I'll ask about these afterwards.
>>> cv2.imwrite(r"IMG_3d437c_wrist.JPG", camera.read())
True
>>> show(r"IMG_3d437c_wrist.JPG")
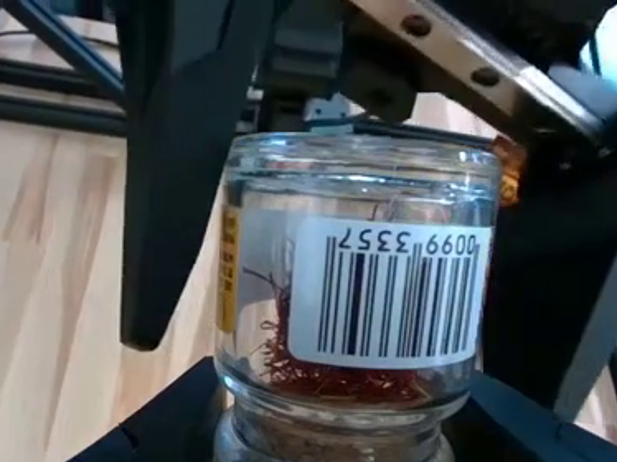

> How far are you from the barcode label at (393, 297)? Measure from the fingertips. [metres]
Approx. 0.045 m
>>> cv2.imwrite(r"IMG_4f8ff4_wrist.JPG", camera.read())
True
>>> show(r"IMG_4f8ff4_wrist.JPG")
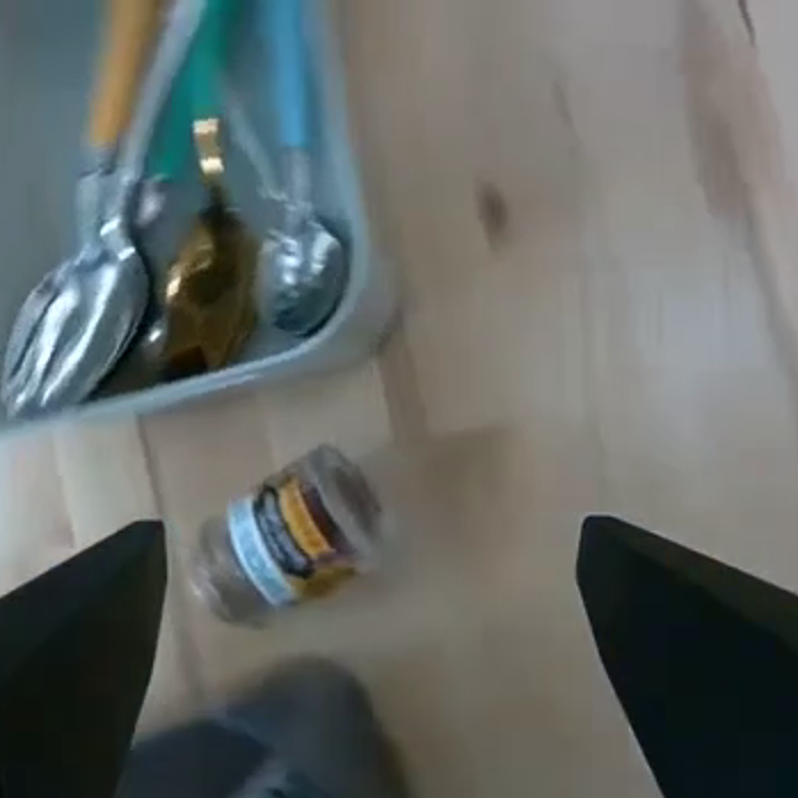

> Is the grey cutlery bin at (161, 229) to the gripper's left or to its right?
Left
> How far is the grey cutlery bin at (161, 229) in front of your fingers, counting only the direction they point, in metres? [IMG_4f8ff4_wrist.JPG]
Approx. 0.161 m
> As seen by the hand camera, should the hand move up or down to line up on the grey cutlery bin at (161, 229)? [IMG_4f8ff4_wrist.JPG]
Up
